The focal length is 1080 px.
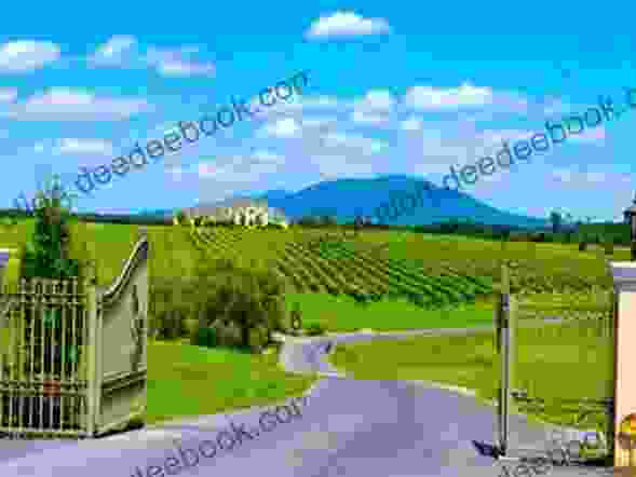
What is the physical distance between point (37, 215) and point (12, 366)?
2.86m

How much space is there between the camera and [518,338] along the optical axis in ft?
225

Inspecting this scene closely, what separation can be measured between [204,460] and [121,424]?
3.25 m

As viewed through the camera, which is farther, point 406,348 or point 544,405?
point 406,348

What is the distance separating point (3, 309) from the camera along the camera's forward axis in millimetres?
15592

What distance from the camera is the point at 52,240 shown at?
57.9 feet

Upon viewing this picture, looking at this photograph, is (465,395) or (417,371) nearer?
(465,395)

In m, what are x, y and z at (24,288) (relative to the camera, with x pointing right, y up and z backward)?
(-4.29, -0.73, -15.71)

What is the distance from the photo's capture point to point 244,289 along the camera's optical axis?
194 feet

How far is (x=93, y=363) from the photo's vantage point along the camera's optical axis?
15595 mm

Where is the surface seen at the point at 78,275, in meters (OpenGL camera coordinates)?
(-3.97, -0.62, -17.82)

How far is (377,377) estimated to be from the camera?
49.9 metres

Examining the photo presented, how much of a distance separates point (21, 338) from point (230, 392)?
1091 cm

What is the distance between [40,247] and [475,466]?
7.90m

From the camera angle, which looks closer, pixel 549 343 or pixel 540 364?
pixel 540 364

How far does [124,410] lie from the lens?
17.4 m

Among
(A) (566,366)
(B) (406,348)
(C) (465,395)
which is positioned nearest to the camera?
(C) (465,395)

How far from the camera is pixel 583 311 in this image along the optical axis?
14789 millimetres

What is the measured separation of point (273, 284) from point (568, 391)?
2919 cm

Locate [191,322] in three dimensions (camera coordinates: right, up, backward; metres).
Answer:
(-6.80, -4.51, -58.03)

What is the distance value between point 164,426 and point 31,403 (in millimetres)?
3307

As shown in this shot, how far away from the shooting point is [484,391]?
3737 centimetres

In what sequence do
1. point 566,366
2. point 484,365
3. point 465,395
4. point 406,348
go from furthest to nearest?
1. point 406,348
2. point 484,365
3. point 566,366
4. point 465,395
